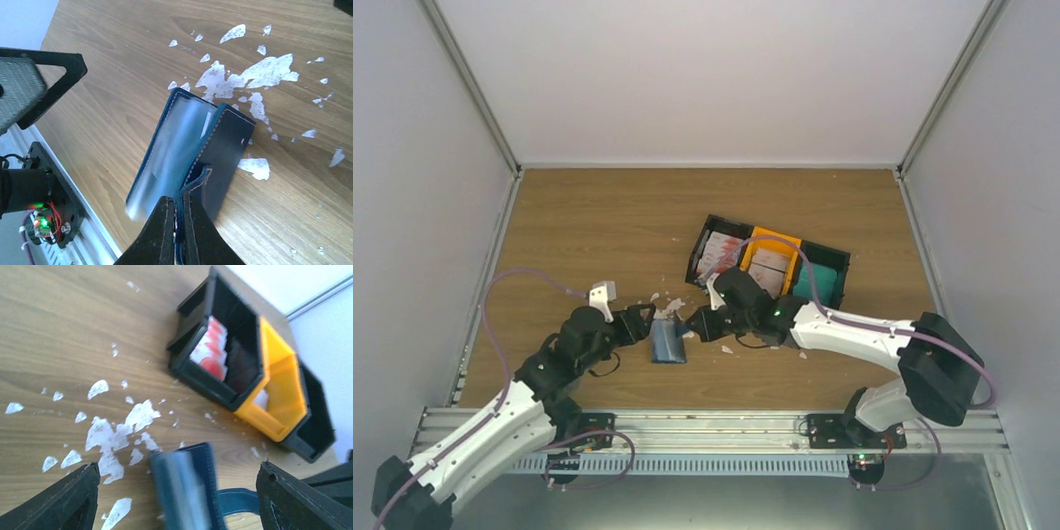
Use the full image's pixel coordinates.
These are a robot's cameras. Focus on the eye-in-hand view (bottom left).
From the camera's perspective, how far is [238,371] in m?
0.34

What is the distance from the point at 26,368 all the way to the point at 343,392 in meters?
0.81

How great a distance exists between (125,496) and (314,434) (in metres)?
0.41

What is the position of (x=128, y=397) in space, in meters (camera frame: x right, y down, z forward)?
(-0.052, -0.002, 0.242)

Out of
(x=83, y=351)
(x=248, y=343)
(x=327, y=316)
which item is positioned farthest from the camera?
(x=327, y=316)

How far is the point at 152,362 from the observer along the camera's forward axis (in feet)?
0.93

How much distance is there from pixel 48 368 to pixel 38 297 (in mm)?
78

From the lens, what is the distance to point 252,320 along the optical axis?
1.206 ft

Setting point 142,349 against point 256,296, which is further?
point 256,296

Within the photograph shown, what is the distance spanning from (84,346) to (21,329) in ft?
0.18

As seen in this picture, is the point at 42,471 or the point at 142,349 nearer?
the point at 42,471

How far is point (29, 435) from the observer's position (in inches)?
6.73

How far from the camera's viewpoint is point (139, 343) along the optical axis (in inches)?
11.03

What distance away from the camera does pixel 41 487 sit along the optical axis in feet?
0.54

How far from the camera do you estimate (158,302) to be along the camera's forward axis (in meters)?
0.34

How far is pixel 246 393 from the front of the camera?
30.1cm

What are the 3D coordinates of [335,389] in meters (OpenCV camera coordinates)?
(0.508, -0.031, 0.680)

